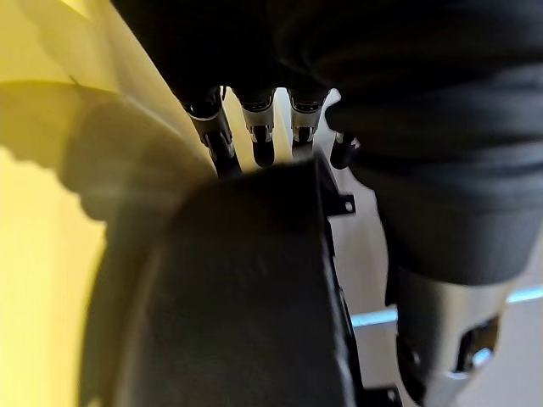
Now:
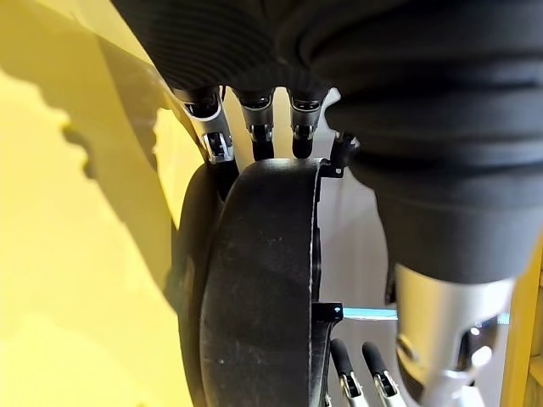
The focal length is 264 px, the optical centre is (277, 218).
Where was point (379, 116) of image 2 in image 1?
on the gripper
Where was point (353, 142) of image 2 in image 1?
on the gripper
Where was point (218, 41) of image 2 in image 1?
on the gripper
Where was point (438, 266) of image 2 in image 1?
on the gripper
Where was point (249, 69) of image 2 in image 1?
on the gripper
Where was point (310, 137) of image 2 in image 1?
on the gripper
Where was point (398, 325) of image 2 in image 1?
on the gripper
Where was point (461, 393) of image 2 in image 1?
on the gripper
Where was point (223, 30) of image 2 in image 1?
on the gripper
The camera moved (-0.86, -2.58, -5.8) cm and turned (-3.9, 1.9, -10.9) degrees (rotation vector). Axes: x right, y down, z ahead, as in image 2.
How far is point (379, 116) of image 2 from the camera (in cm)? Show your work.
In image 1: it moves with the camera, so can't triangulate
Depth by eye ≈ 5.2 cm
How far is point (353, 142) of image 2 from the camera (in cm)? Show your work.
In image 1: it moves with the camera, so can't triangulate
Depth by eye ≈ 14.6 cm
